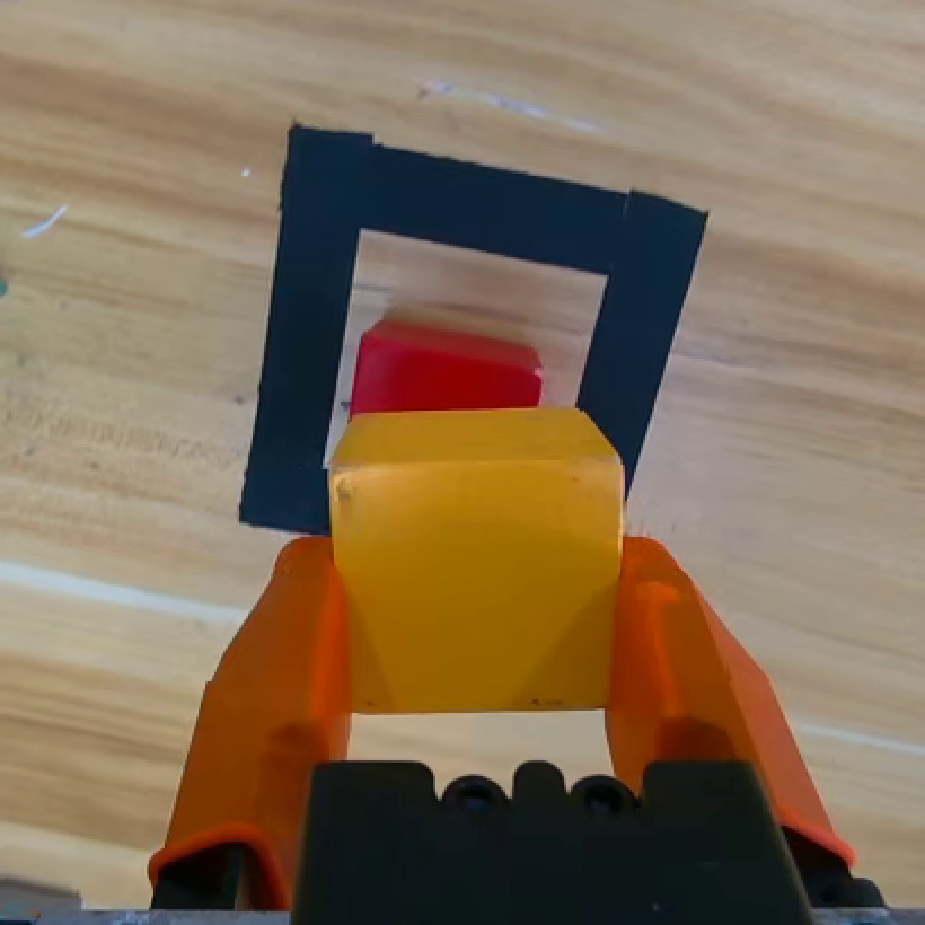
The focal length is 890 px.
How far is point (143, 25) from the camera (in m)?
0.205
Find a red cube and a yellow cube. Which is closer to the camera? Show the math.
Red cube: pixel (443, 371), depth: about 18.7 cm
Yellow cube: pixel (477, 551), depth: about 12.6 cm
Compare the depths: 12.6 < 18.7
Answer: yellow cube
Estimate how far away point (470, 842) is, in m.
0.074
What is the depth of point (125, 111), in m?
0.212
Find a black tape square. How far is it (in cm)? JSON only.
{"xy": [305, 323], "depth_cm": 22.6}
